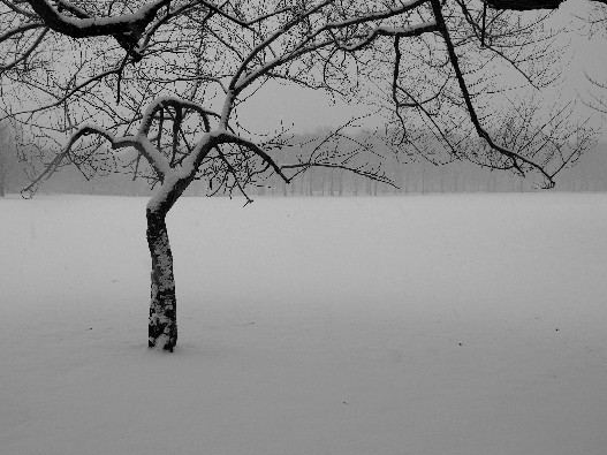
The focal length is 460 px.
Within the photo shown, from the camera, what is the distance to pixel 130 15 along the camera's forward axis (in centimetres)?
463

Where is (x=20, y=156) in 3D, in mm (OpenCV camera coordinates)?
(-4758, -1195, 7529)

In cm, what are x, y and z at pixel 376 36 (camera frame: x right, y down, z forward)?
(104, -274, 660)

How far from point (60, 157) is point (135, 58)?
245 centimetres

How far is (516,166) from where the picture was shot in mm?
7102

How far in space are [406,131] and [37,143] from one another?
6.20m

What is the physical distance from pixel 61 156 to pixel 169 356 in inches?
138

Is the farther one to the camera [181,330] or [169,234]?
[169,234]

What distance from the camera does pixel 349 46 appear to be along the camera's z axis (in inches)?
271

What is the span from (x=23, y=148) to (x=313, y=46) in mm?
5332

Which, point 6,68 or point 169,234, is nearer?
point 6,68

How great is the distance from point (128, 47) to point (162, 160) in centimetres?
241

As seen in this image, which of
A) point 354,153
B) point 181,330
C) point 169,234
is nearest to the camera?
point 354,153

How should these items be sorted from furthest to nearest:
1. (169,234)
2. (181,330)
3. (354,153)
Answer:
(169,234) → (181,330) → (354,153)

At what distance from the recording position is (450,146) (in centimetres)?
744

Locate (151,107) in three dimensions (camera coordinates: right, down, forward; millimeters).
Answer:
(-2421, -1904, 7206)

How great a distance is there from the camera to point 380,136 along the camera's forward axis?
25.7 feet

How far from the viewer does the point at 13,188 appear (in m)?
62.0

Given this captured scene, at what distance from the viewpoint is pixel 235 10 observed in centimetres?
707

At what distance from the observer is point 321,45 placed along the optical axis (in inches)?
271

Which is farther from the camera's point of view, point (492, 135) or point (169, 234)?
point (169, 234)

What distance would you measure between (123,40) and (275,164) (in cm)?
311

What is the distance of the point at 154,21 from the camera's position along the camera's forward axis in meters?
7.00
